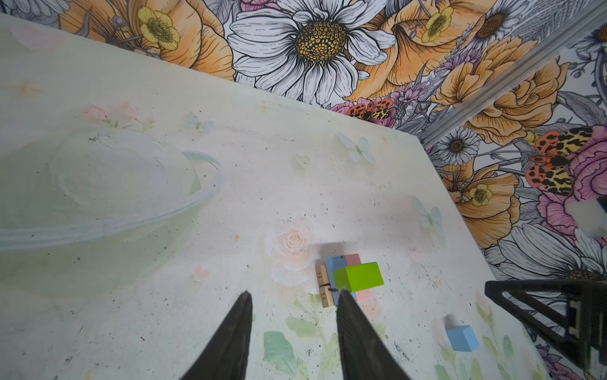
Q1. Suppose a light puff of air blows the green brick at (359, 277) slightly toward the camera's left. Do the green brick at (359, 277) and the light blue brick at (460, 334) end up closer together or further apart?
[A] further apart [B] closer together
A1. A

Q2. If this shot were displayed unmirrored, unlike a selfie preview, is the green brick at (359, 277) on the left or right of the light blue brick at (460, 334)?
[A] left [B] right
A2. A

